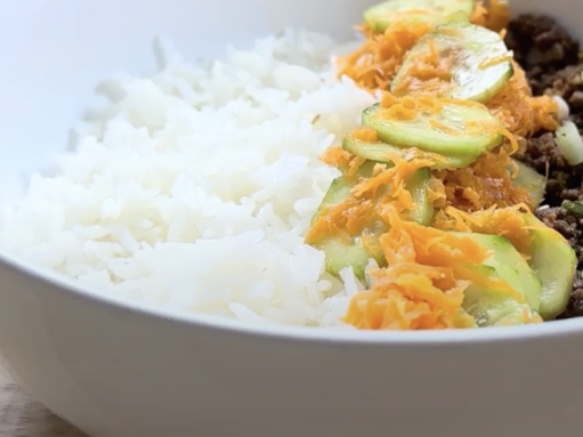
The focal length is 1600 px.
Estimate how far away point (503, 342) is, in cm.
27.1
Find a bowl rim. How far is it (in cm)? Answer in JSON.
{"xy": [471, 336], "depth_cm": 27.2}
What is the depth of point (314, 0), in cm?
45.7
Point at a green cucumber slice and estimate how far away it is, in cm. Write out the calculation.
Pixel: (440, 129)
Edges: (364, 123), (501, 132)
Size in the image = sqrt((501 - 364)**2 + (132 - 123)**2) = 137 px
Real size ~ 3.3 cm
Distance from the camera = focal length * real size / size in the image = 1600 * 3.3 / 137 = 38.5 cm
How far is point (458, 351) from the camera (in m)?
0.271
